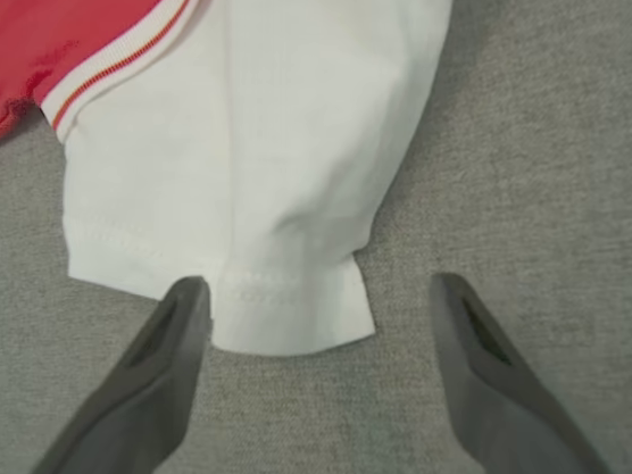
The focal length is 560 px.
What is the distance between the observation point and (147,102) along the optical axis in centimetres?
15.7

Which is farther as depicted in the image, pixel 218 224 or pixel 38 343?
pixel 38 343

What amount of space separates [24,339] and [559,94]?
0.18 meters

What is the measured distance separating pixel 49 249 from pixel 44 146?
0.134ft

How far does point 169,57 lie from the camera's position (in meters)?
0.16

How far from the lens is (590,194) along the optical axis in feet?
0.36

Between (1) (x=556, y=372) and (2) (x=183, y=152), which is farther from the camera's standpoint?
(2) (x=183, y=152)

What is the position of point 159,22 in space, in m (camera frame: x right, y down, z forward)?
(-0.044, -0.061, 0.158)

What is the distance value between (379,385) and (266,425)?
0.109 ft

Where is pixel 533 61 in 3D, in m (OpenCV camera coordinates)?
(0.046, -0.037, 0.120)

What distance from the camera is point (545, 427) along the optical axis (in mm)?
71

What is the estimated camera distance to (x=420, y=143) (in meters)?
0.13

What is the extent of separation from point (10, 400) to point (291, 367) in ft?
0.40

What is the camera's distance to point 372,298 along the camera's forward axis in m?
0.13

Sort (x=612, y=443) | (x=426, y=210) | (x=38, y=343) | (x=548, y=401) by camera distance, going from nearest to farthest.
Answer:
(x=548, y=401)
(x=612, y=443)
(x=426, y=210)
(x=38, y=343)

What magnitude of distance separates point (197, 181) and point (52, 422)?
103mm

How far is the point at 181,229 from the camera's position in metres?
0.15

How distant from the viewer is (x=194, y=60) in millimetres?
152

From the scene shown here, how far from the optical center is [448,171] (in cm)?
12.5

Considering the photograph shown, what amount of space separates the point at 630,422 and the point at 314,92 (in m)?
0.09

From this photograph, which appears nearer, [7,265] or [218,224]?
[218,224]

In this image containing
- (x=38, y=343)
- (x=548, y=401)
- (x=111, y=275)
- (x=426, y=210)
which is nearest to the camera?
(x=548, y=401)

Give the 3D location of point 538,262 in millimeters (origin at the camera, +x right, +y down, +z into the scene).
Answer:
(44, 5, 114)
